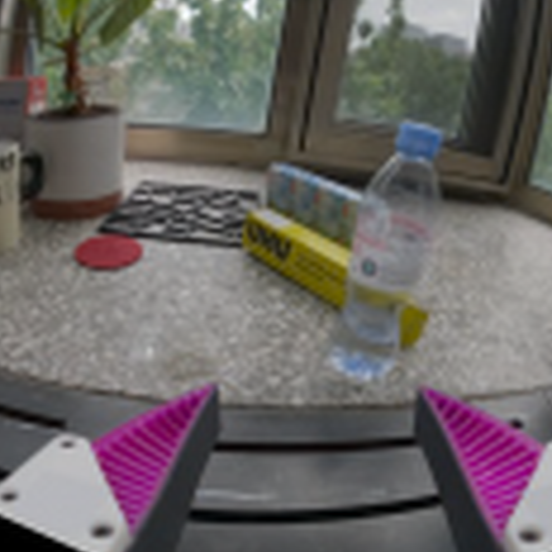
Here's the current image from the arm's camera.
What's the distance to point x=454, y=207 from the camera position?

35.5 inches

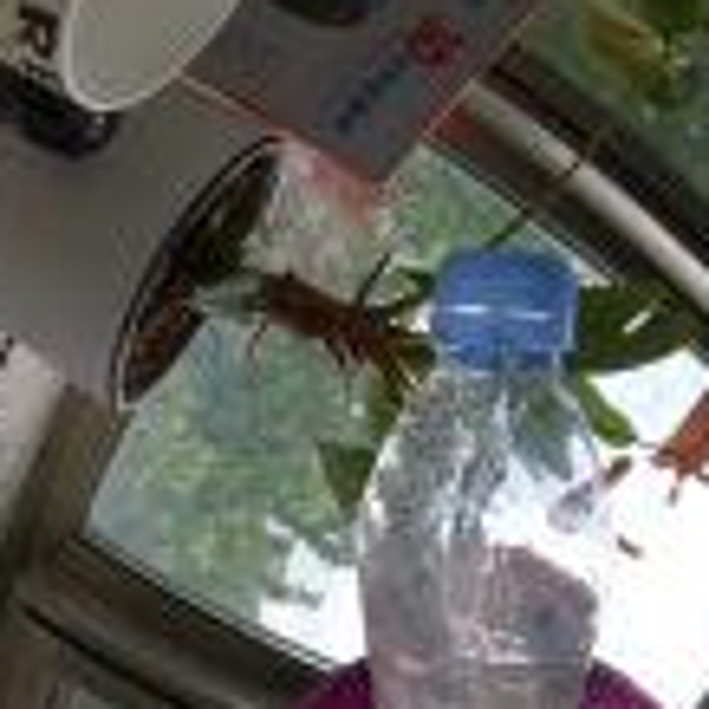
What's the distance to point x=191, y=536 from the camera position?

25.9 inches

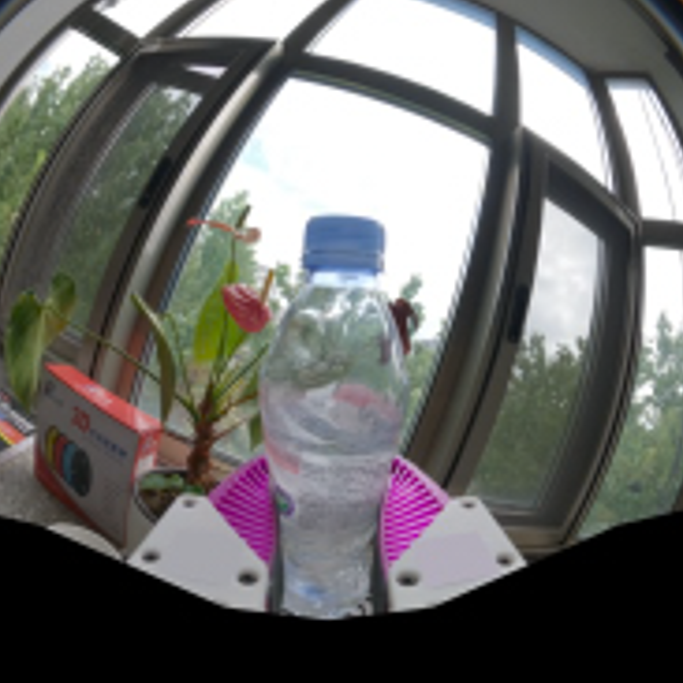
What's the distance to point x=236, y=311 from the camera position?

11.5 inches

